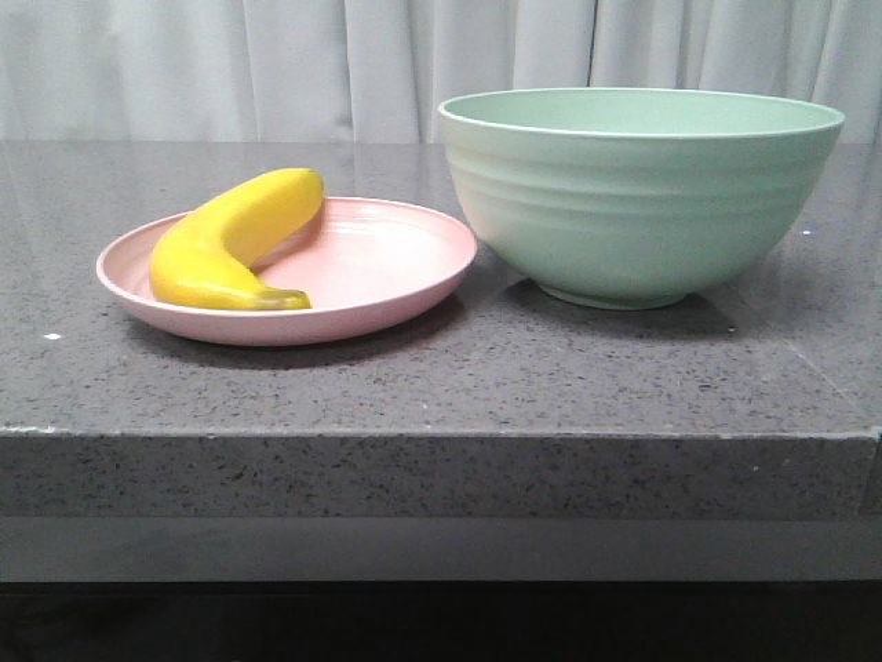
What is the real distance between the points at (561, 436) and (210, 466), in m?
0.132
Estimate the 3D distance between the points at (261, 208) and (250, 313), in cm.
12.1
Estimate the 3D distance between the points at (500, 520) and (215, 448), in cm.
12.2
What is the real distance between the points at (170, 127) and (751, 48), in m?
0.701
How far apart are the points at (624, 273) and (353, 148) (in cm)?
60.2
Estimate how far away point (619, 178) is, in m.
0.275
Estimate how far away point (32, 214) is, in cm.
87.7
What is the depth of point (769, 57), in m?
0.801
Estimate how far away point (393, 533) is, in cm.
29.2
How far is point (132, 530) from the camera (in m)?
0.292
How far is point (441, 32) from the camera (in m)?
0.784
